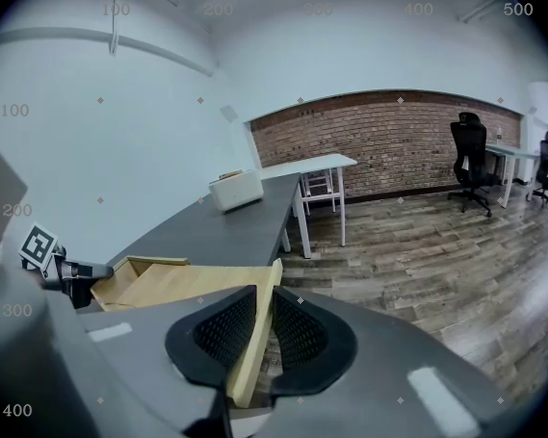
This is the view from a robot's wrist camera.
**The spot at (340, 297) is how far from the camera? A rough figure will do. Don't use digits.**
Three feet.

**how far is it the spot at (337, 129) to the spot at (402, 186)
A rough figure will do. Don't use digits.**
Four feet.

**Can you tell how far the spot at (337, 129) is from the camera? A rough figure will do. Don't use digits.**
Five feet.

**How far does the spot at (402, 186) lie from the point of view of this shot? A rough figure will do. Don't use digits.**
Five feet.

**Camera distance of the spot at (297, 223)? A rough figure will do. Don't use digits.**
Six feet.

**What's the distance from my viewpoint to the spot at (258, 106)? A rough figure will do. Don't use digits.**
Five feet.

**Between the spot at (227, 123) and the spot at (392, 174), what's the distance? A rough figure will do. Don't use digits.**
Seven feet.

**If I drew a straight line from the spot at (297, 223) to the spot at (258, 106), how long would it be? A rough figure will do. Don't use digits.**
Five feet.

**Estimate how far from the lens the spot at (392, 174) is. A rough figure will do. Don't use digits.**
Five feet.

